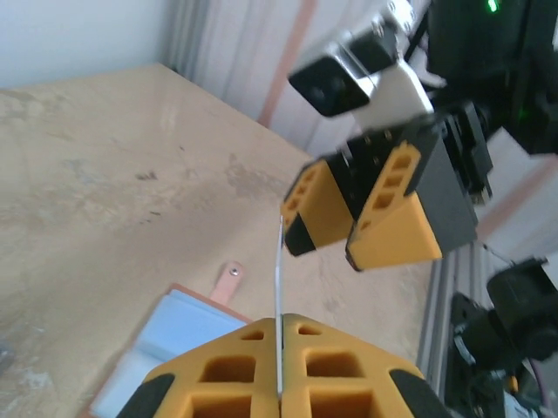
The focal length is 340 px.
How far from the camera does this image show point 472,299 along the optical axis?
1.789 feet

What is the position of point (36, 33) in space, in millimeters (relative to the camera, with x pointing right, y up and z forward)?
(-403, 292, 566)

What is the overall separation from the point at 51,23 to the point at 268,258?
0.551 m

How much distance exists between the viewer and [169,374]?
0.063 m

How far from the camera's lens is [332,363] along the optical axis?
0.233ft

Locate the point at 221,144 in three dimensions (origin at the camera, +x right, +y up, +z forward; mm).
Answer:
(-97, 112, 616)

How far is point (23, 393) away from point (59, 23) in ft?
1.965

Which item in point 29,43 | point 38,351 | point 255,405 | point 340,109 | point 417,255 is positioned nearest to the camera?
point 255,405

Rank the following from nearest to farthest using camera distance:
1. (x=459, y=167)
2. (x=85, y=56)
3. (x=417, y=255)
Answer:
(x=417, y=255)
(x=459, y=167)
(x=85, y=56)

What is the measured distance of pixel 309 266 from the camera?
470 mm

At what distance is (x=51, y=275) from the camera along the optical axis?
0.332 m

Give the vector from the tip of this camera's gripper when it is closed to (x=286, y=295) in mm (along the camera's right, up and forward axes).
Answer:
(13, -75, 325)

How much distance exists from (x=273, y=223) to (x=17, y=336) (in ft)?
1.057

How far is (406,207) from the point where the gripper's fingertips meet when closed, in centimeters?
8.7

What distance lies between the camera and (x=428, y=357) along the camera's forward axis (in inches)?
16.62

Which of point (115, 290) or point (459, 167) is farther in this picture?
point (115, 290)

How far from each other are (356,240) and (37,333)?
29.3 centimetres

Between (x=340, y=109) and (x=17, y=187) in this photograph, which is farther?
(x=17, y=187)

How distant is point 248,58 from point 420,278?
0.575m

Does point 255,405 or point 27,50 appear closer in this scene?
point 255,405

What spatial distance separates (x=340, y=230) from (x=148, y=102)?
53.6 cm

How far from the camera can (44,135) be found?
47.1 cm

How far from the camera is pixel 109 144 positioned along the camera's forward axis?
50.7 centimetres

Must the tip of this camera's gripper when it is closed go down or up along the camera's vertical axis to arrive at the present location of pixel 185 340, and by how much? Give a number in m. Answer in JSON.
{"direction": "down", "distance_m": 0.092}

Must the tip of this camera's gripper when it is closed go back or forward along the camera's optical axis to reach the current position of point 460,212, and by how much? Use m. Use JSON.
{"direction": "forward", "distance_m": 0.075}

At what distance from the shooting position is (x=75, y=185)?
0.425 meters

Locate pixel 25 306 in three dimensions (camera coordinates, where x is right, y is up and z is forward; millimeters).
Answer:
(-226, -90, 303)
